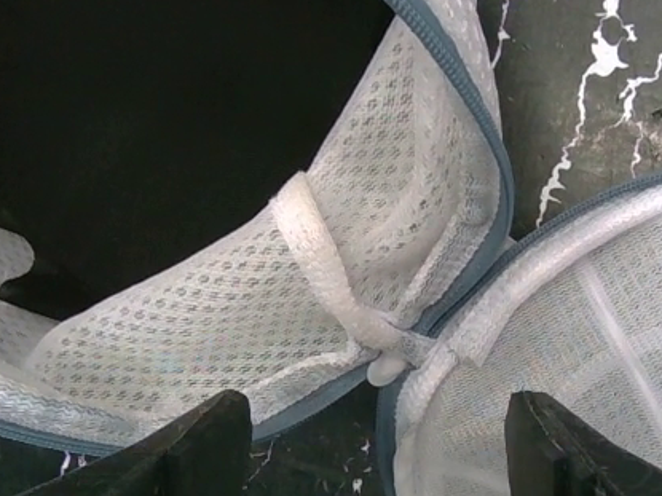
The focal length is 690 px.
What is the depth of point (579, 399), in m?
0.172
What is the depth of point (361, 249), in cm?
15.1
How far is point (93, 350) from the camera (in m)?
0.165
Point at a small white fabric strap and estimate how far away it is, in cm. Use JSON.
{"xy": [302, 228], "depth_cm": 14.7}
